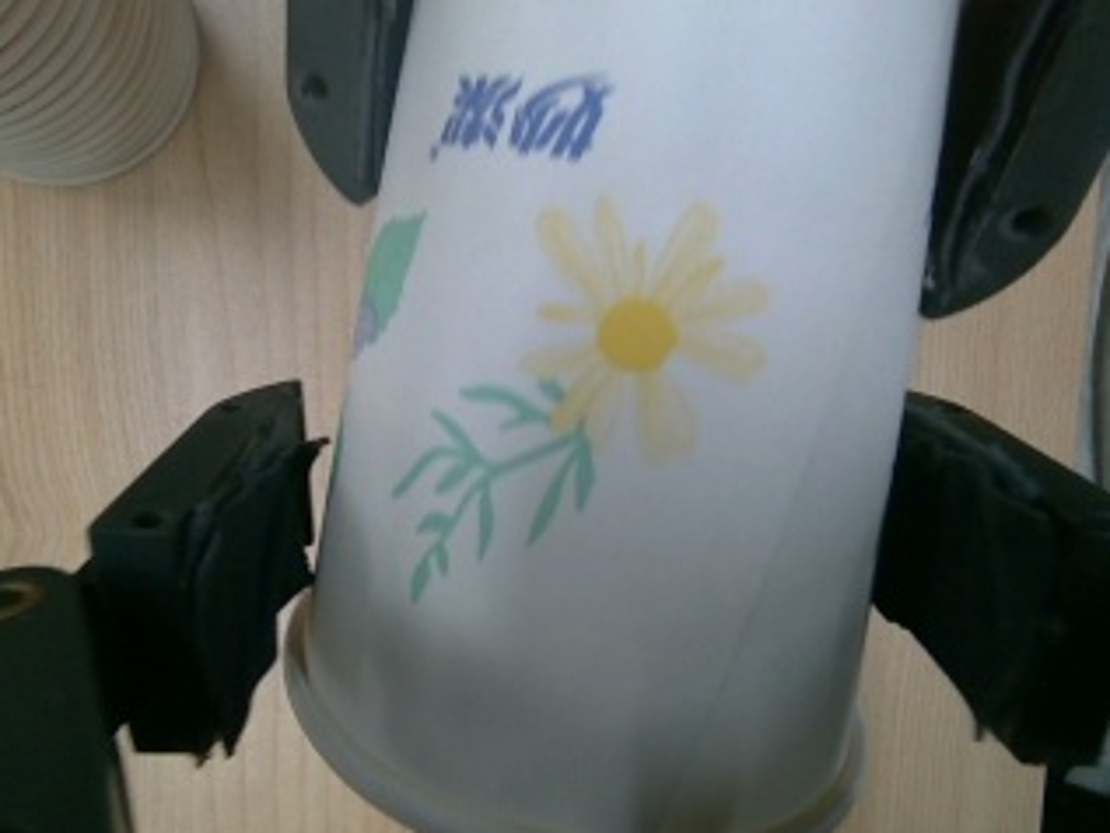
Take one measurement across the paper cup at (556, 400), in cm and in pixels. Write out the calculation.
True size ≈ 4.9 cm
Opposite edges: (352, 373), (893, 445)
Size in the image = √((893 - 352)² + (445 - 373)²) = 546 px
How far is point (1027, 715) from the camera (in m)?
0.06
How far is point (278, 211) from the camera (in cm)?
20.1
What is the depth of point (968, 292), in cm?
7.4
